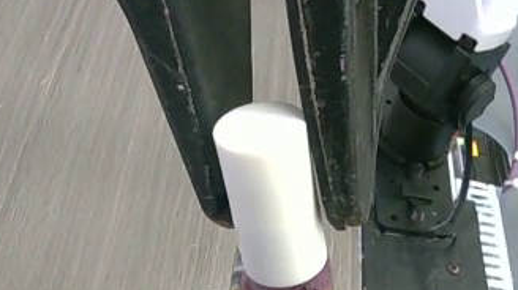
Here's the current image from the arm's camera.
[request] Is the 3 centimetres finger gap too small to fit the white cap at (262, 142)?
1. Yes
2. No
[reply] 2. No
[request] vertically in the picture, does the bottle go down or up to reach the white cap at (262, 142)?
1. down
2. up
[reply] 2. up
